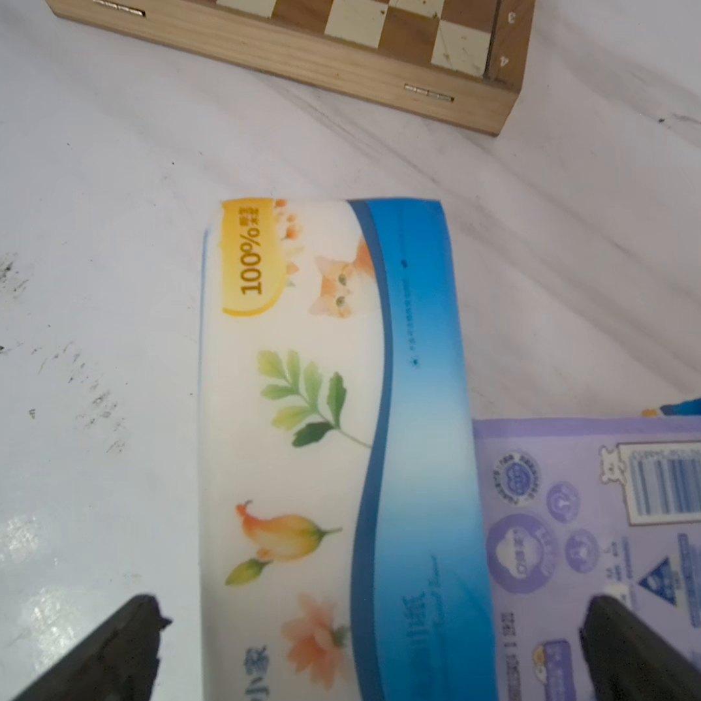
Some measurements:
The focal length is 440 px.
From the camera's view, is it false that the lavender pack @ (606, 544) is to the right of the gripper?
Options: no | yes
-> no
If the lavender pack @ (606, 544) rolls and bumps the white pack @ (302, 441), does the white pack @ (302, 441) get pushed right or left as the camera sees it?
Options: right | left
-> left
